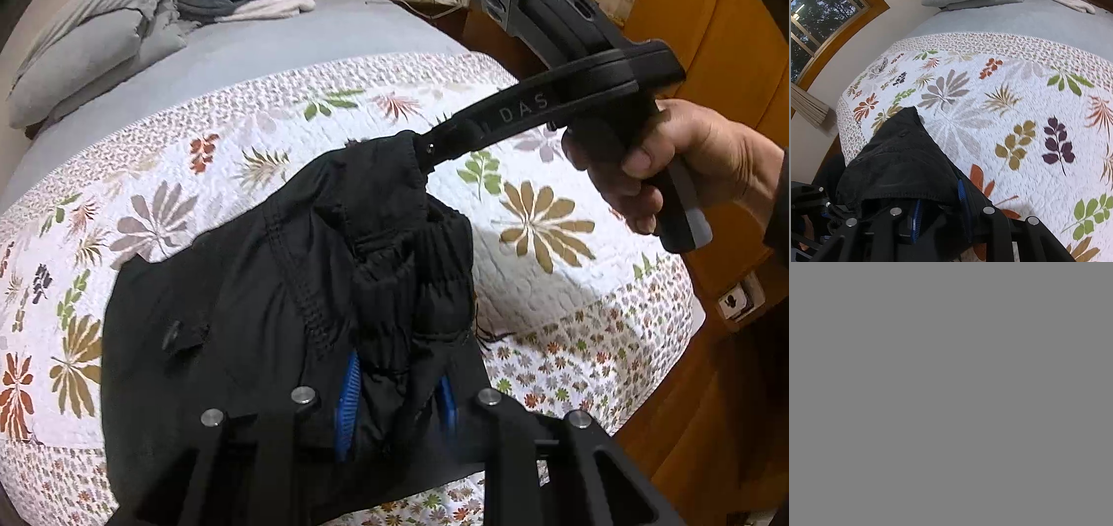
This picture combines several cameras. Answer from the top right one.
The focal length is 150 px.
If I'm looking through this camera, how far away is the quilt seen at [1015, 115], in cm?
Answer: Approximately 28.1 cm.
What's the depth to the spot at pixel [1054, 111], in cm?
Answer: About 24.4 cm.
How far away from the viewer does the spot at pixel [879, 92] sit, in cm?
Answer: Somewhere near 62.1 cm.
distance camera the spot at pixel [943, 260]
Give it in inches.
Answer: The camera is 6.2 in from the spot at pixel [943, 260].
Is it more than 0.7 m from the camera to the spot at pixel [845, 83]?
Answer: yes
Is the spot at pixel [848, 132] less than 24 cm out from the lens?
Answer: no
